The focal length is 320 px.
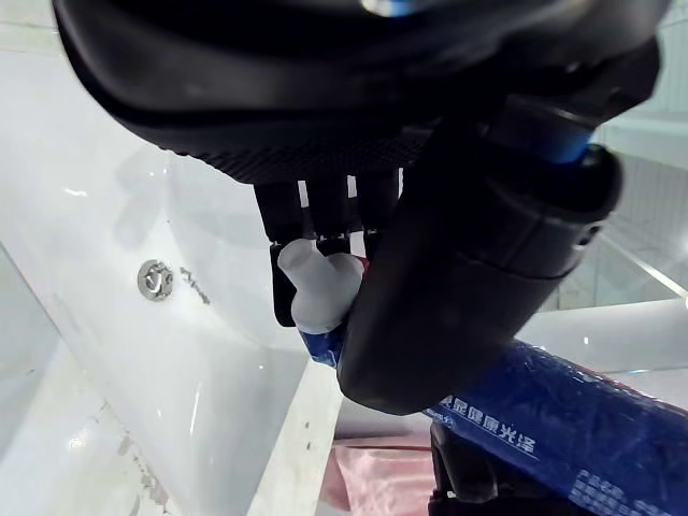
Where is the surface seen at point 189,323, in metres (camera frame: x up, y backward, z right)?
(-0.074, -0.476, -0.246)

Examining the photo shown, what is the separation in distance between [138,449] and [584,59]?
1.142 ft

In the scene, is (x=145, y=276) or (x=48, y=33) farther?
(x=145, y=276)

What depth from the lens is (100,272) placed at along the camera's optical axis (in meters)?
0.361

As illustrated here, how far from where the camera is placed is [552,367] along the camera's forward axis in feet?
0.303

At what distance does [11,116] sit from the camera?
0.215 meters

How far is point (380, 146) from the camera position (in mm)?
64

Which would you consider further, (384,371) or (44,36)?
(44,36)

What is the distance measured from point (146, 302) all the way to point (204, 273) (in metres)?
0.091

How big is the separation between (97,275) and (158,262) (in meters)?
0.081

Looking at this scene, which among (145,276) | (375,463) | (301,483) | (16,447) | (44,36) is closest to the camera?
(16,447)

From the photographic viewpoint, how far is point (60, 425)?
0.655ft

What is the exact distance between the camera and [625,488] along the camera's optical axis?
0.077 meters

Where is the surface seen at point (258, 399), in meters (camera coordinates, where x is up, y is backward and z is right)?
(-0.187, -0.480, -0.146)

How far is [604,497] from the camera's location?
0.258ft

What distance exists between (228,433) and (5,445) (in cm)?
28.3

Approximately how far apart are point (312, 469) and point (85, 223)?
1.530ft

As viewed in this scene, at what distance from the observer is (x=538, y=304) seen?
2.08 inches

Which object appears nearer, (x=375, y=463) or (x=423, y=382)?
(x=423, y=382)

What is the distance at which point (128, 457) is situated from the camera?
250mm

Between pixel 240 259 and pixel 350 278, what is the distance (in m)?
0.422

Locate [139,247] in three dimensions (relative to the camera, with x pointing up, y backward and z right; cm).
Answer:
(3.1, -40.7, -27.4)

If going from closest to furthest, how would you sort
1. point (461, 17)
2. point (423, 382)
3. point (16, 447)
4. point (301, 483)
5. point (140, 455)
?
1. point (461, 17)
2. point (423, 382)
3. point (16, 447)
4. point (140, 455)
5. point (301, 483)
